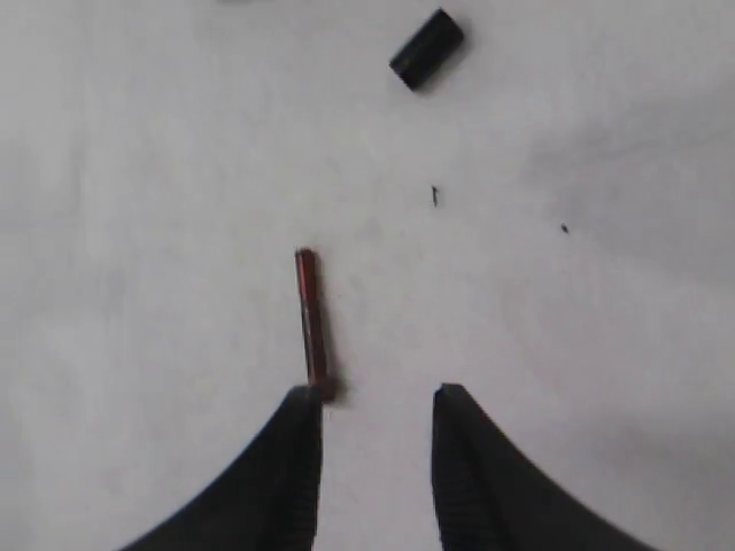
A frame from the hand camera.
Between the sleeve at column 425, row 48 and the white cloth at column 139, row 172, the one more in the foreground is the sleeve.
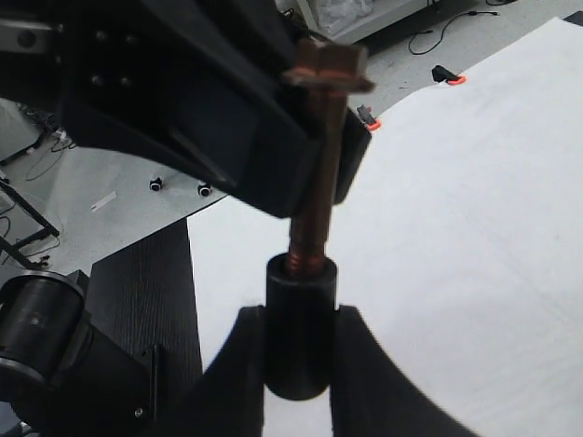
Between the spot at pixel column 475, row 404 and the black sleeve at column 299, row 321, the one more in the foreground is the black sleeve at column 299, row 321.
